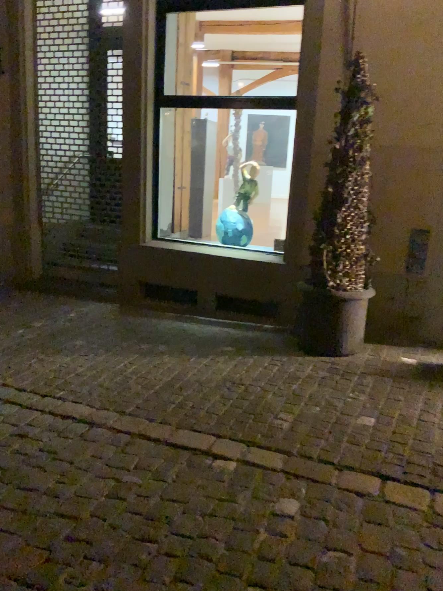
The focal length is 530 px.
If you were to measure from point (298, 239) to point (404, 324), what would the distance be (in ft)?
3.79

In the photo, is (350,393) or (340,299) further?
(340,299)

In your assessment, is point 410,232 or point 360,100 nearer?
point 360,100

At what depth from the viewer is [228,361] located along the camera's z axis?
388cm

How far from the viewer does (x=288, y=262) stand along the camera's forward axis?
4.75 meters

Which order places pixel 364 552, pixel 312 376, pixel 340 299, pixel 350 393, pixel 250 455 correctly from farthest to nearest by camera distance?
pixel 340 299 → pixel 312 376 → pixel 350 393 → pixel 250 455 → pixel 364 552

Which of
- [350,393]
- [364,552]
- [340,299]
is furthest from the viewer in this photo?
[340,299]

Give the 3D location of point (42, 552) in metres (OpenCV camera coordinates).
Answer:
(-0.67, 0.96, 2.00)

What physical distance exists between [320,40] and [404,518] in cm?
358

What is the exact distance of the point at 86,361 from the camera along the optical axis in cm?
391

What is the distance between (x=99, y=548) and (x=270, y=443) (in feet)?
3.54

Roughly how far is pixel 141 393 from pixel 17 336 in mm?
1635

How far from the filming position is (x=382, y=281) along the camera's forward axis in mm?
4379

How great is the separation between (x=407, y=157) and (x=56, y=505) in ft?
11.3

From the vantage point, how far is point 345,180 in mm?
3833

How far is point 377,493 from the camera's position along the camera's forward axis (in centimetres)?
242

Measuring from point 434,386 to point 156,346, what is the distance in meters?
2.07

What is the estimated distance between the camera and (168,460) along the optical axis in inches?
105

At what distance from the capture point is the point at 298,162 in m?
4.54

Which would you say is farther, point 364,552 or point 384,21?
point 384,21

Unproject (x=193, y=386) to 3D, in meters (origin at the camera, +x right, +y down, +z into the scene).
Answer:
(-0.18, 0.60, 3.51)

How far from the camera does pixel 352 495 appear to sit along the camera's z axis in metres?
2.40

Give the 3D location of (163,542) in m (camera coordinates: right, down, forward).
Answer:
(-0.22, 0.96, 2.07)
